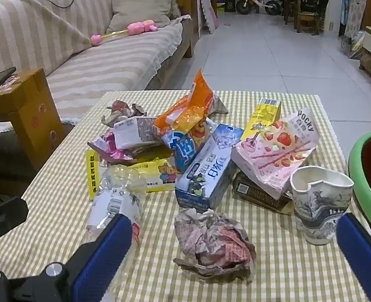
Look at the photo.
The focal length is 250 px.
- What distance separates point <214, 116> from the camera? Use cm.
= 48.7
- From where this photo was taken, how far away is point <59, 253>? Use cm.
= 28.4
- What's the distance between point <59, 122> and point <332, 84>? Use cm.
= 170.9
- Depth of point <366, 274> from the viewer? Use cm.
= 6.6
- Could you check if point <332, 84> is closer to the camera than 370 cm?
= Yes.
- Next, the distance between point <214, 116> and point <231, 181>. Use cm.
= 17.8
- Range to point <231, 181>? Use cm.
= 34.9
